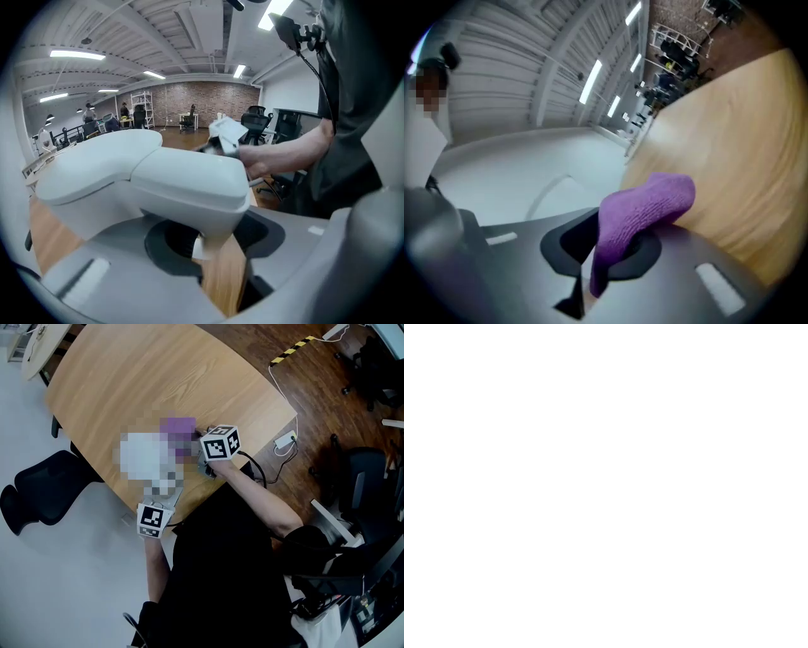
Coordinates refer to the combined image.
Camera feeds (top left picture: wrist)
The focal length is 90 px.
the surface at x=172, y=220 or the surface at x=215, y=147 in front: the surface at x=172, y=220
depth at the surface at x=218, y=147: 16.5 centimeters
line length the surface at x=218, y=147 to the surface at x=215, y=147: 0.6 centimeters
